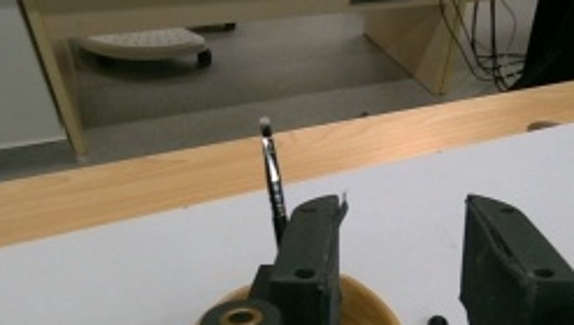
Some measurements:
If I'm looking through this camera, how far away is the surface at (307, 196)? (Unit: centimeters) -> 35.7 centimeters.
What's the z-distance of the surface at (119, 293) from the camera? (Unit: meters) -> 0.288 meters.
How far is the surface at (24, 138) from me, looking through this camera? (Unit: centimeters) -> 138.4 centimeters.
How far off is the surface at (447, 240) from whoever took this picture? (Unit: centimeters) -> 31.9 centimeters.
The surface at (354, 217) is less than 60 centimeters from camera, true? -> Yes.
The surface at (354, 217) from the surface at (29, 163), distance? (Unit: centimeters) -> 127.7 centimeters.
